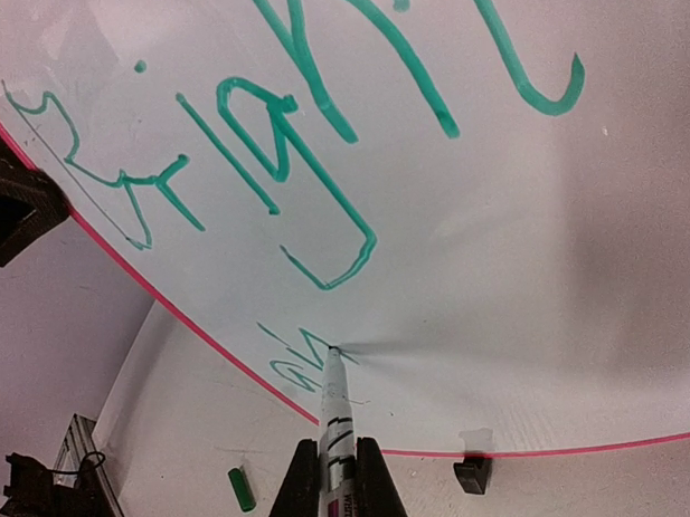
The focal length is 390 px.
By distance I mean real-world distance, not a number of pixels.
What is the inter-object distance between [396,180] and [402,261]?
0.03 metres

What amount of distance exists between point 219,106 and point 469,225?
63mm

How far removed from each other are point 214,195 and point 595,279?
106 millimetres

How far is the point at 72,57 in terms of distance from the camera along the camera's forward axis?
2.76 inches

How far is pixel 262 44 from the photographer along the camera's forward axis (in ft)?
0.21

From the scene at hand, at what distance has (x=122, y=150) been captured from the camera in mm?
94

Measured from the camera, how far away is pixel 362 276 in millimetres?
111

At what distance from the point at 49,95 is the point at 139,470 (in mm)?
491

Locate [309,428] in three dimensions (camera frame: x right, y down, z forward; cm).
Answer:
(-2.9, 14.2, 29.9)

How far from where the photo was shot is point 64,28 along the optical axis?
0.06 metres

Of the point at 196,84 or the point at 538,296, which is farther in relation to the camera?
the point at 538,296

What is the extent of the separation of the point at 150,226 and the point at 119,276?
545 mm

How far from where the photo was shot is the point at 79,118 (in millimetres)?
87

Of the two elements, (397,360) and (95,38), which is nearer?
(95,38)

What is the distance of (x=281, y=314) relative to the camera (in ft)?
0.45

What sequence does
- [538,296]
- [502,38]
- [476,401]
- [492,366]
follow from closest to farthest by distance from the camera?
[502,38] < [538,296] < [492,366] < [476,401]

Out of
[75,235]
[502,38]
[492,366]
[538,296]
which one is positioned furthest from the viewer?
[75,235]

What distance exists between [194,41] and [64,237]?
58.2 cm

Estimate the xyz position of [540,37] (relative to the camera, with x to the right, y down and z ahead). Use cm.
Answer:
(3.4, -3.8, 5.4)

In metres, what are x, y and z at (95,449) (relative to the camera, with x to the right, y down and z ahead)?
(-0.403, 0.310, 0.481)

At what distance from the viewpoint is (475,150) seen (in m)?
0.07

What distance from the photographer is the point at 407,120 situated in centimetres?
7.2
